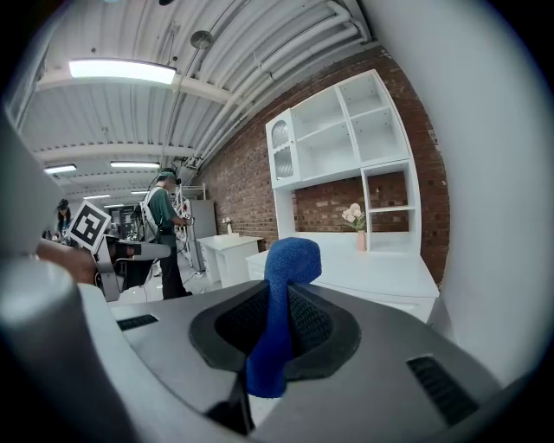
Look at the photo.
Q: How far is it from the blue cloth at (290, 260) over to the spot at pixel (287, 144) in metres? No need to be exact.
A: 1.1 m
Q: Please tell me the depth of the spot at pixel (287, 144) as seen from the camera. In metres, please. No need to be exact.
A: 1.0 m
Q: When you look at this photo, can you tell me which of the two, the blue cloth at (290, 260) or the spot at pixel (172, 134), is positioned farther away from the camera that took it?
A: The spot at pixel (172, 134)
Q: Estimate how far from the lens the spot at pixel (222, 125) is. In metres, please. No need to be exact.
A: 2.0 m
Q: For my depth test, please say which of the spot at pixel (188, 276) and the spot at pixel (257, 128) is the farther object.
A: The spot at pixel (188, 276)
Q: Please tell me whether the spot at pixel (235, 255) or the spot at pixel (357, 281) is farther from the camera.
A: The spot at pixel (235, 255)
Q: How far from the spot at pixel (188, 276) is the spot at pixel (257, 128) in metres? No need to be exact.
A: 2.9 m
